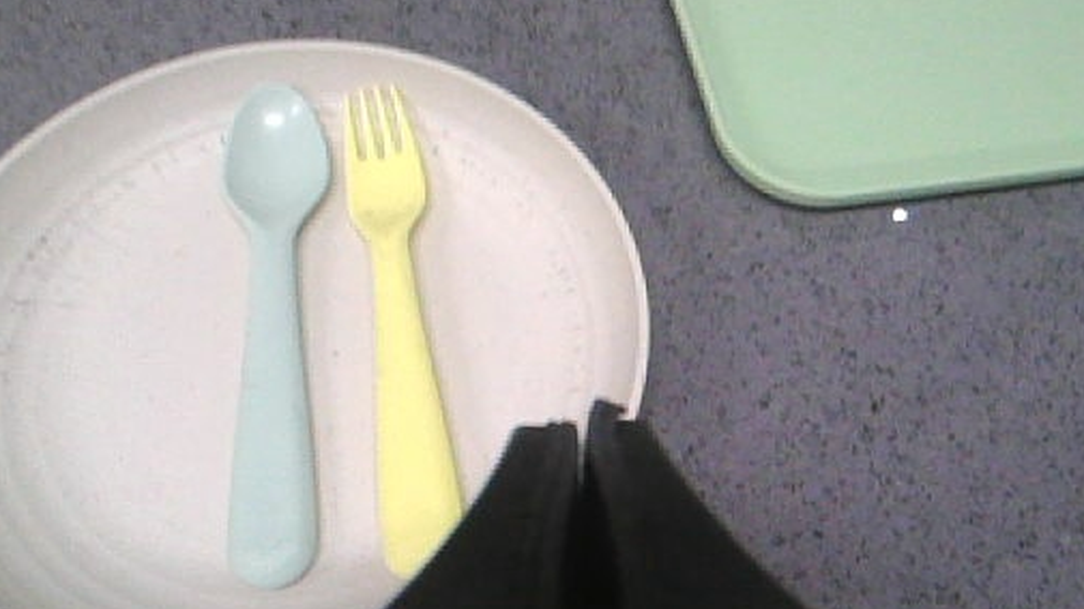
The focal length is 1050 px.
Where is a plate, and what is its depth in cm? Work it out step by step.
Position in the image: (69, 329)
Edges: (62, 112), (375, 504)
Size in the image = √((375 − 62)² + (504 − 112)²) = 502 px
Actual size ≈ 15.1 cm
Depth = focal length × actual size / size in the image = 1050 × 15.1 / 502 = 31.6 cm
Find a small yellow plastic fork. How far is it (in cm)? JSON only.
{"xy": [389, 194], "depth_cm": 33.5}
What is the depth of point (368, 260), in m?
0.331
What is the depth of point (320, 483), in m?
0.290
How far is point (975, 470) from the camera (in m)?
0.306
